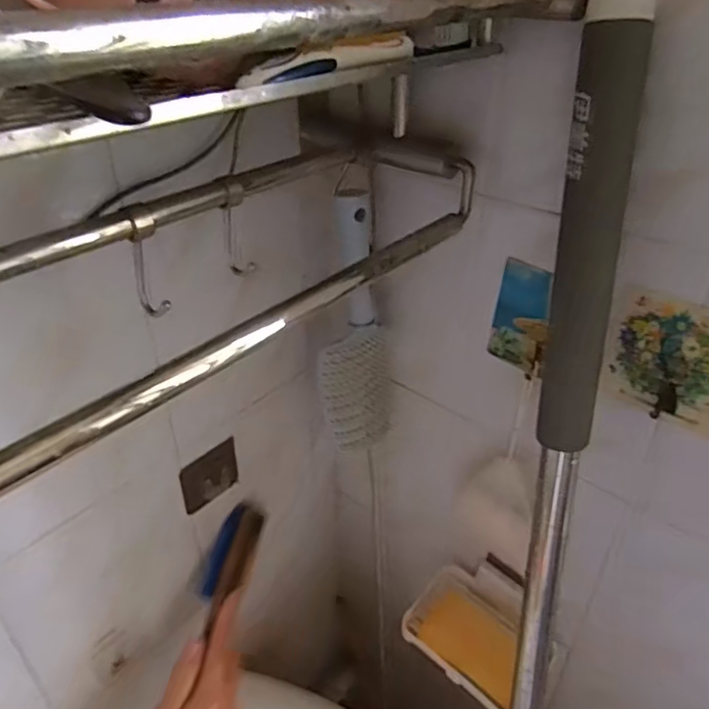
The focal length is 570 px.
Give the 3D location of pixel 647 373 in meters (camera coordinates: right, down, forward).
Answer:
(0.192, 0.012, 0.377)

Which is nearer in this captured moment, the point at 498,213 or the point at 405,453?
the point at 498,213

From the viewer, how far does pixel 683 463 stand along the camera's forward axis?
393mm

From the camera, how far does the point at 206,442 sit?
497mm

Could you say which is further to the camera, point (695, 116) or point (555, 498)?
point (555, 498)

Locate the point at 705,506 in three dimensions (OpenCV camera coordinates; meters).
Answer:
(0.240, 0.104, 0.398)

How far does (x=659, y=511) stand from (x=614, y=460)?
0.162 ft

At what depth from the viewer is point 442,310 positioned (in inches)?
18.80

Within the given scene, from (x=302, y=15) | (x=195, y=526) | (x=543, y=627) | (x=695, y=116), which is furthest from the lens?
(x=195, y=526)

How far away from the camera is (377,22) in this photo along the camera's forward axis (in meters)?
0.199

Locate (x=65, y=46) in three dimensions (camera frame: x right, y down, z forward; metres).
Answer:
(-0.066, -0.071, 0.128)

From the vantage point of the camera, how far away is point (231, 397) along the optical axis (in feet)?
1.646

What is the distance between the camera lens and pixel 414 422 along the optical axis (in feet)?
1.863

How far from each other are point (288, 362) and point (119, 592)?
235 mm

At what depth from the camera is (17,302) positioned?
33.9 centimetres

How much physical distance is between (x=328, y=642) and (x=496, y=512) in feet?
1.527

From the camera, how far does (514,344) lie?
44.0 centimetres

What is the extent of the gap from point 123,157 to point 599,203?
0.281 metres

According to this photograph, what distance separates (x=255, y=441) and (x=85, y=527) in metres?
0.165

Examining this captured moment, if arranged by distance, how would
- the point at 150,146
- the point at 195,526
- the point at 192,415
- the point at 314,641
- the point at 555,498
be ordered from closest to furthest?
the point at 150,146 < the point at 555,498 < the point at 192,415 < the point at 195,526 < the point at 314,641

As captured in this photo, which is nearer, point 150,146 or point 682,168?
point 682,168

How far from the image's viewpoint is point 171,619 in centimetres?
55.1

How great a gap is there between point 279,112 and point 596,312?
0.857 feet
